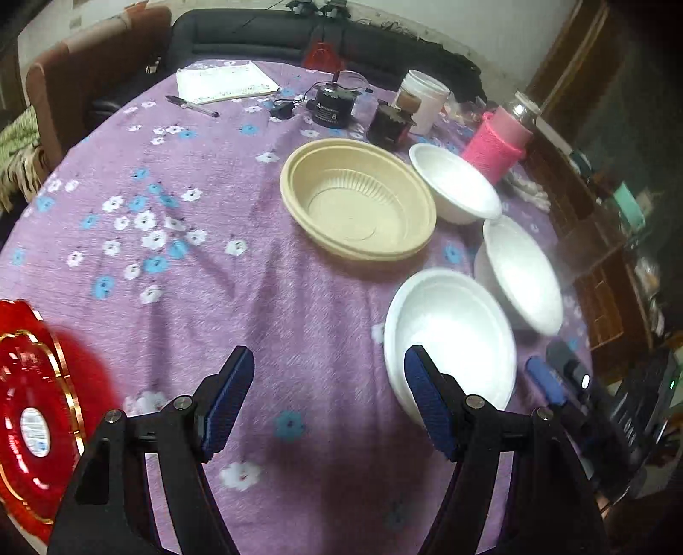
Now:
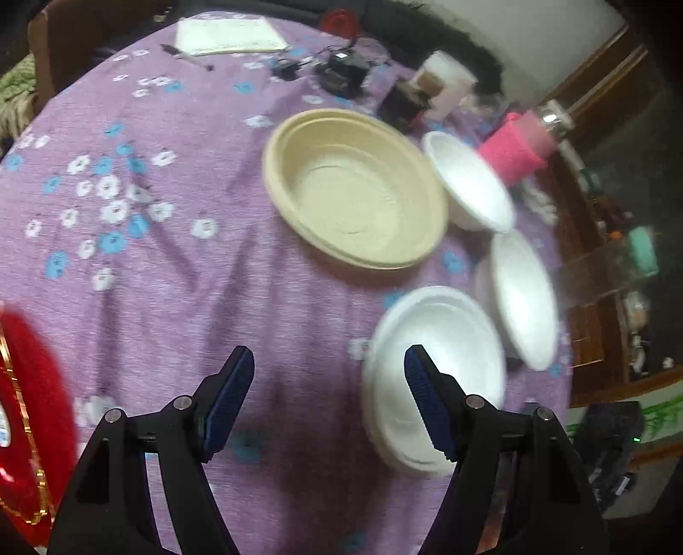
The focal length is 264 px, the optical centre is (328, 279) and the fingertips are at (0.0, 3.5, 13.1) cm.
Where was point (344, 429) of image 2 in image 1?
[375, 402]
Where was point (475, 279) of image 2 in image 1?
[474, 265]
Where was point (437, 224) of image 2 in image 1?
[430, 220]
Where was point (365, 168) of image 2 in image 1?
[364, 185]
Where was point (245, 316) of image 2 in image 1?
[279, 313]
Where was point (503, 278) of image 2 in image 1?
[498, 258]
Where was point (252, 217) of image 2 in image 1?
[275, 235]
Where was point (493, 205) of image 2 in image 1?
[479, 197]
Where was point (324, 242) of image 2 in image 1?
[338, 243]
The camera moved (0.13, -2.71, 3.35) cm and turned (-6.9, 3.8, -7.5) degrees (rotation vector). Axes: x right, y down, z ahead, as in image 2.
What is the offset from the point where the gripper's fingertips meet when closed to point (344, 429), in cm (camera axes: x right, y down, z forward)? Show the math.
Match in image 1: (375, 402)
Lens distortion: too large to triangulate
Estimated depth: about 15.6 cm
Right of the camera: about 1.0 cm
Down from the camera: about 10.0 cm
Offset = (right, down, depth) - fingertips = (1.0, 10.0, 15.6) - (0.0, 3.5, 13.1) = (1.0, 6.5, 2.5) cm
Between the fingers? no
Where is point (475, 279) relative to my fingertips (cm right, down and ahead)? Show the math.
Match in image 1: (474, 265)
Lens distortion: noticeable, but triangulation still works here
With the camera's turn undone = (474, 265) rotated by (6.9, -3.8, 7.5) degrees = (456, 252)
Disparity in y = 252 - 279 = -27 px
Pixels from centre = 252 - 279 = -27 px
Depth = (focal length * move down - pixels from centre * move ahead) / disparity = (264 * (-2.71) - (-27) * 3.35) / (-27) = (-715.44 - (-90.45)) / (-27) = -624.99 / (-27) = 23.1 cm
Right of the camera: about 14.5 cm
Down from the camera: about 0.0 cm
Offset = (right, down, depth) - fingertips = (14.5, 0.0, 23.1) - (0.0, 3.5, 13.1) = (14.5, -3.5, 10.0) cm
Between the fingers? no
